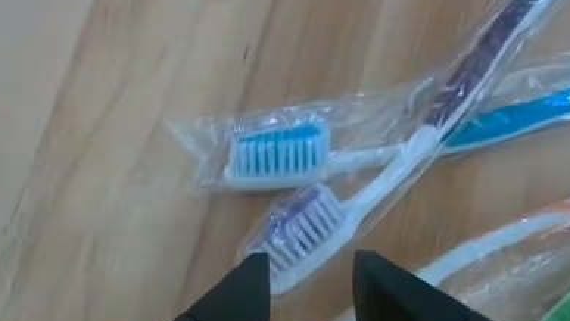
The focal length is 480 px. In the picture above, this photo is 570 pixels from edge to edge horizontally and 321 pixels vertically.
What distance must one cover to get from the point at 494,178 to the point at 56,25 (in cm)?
14.5

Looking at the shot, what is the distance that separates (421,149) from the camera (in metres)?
0.148

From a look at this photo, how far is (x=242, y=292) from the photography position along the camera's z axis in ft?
0.263

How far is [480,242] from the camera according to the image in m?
0.146

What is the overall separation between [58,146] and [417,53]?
116 mm

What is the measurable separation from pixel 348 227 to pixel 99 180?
7.6 centimetres

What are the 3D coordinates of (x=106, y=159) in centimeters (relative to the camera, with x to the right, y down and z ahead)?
(-5.4, 0.0, 14.3)

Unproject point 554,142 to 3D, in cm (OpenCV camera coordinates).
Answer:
(8.6, -0.6, 15.4)

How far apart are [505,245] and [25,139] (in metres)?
0.150

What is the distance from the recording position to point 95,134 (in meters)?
0.144

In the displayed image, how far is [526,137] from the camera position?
154 millimetres

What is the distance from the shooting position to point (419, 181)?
148mm

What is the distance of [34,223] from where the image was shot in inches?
5.42

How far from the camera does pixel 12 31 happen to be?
0.147 metres

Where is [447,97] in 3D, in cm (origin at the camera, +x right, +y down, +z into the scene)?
(5.1, -1.9, 15.2)

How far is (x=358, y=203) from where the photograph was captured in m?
0.144

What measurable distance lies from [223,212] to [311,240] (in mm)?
28

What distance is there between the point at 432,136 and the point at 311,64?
44mm
